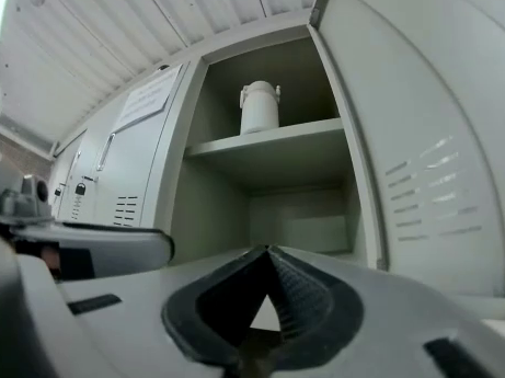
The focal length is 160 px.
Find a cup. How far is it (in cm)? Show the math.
Position in the image: (259, 107)
Edges: (240, 107), (278, 107)
Span in pixels = 278 − 240 = 38 px
Real span ≈ 7.1 cm
Depth = focal length × real span ÷ span in pixels = 160 × 7.1 ÷ 38 = 29.9 cm
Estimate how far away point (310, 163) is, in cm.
33.5
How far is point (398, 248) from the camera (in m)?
0.10
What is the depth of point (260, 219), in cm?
55.1
